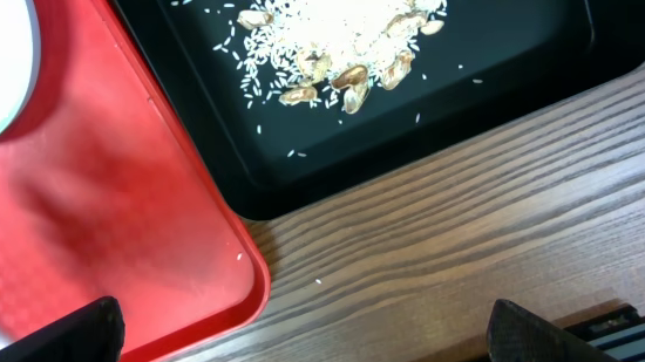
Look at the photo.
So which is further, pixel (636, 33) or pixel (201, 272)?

pixel (201, 272)

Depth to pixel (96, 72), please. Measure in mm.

~261 mm

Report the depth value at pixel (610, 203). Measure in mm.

~286 mm

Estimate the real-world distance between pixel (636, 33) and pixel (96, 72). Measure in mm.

~347 mm

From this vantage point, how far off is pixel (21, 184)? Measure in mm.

~288 mm

